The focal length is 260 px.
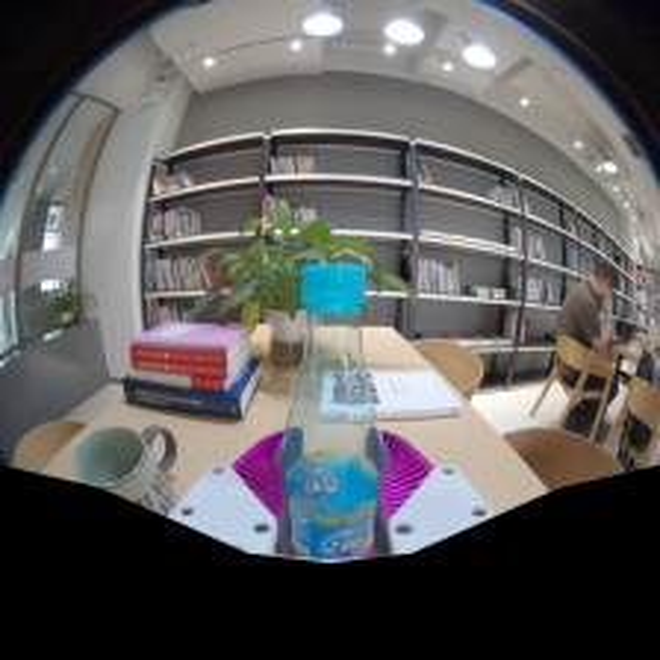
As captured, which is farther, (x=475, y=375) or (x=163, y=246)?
(x=163, y=246)

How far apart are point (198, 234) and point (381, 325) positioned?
168.7 cm

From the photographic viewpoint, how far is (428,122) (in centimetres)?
168.0

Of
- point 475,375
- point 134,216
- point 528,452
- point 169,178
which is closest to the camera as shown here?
point 528,452

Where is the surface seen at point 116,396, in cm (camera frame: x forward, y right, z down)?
(157.8, -187.7, 58.7)

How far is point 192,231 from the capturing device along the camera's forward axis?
1728 mm

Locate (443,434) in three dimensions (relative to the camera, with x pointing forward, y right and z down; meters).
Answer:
(0.341, 0.171, 0.160)

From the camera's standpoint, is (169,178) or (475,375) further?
(169,178)

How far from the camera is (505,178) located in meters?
1.748

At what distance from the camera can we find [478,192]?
1844 mm

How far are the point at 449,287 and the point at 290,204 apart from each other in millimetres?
1408

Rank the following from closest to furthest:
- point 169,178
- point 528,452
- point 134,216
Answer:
1. point 528,452
2. point 134,216
3. point 169,178

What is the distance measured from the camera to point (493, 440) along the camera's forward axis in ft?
1.002

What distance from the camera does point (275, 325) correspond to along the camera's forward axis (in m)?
0.601

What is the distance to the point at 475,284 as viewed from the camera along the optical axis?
6.725 feet

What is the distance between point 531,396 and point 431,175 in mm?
2243

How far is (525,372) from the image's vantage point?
228.5 centimetres

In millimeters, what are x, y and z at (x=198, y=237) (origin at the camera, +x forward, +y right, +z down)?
(1648, -982, -685)

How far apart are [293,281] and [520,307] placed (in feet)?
7.259

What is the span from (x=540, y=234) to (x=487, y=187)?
2.704 ft

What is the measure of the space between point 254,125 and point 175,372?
235.9cm

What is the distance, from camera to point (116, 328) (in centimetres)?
167.7

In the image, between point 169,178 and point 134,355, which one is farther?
point 169,178
